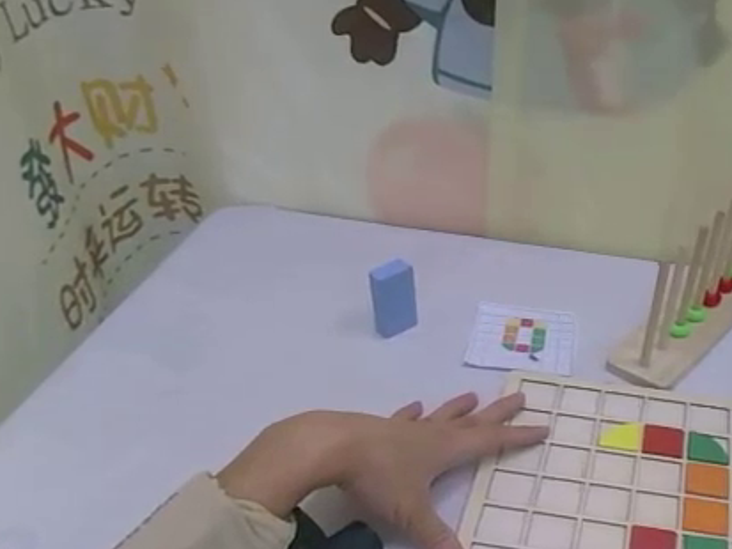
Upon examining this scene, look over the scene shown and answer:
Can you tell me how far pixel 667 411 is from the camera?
529 millimetres

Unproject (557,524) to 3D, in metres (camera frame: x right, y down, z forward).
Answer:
(0.109, 0.161, 0.464)

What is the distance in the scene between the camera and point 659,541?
0.444 metres

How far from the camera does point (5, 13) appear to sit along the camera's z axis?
0.684 meters

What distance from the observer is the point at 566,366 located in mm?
581

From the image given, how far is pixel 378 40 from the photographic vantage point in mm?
661

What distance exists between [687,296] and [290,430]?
32.7 cm

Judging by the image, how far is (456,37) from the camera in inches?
25.18

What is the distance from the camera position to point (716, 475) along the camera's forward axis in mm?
479

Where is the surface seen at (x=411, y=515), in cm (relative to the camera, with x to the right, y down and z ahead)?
(2.4, 14.6, 45.2)

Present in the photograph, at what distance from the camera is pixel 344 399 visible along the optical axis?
1.863 ft

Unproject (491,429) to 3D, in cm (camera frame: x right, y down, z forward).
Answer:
(7.7, 10.8, 51.5)

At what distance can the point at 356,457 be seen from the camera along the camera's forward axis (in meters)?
0.435
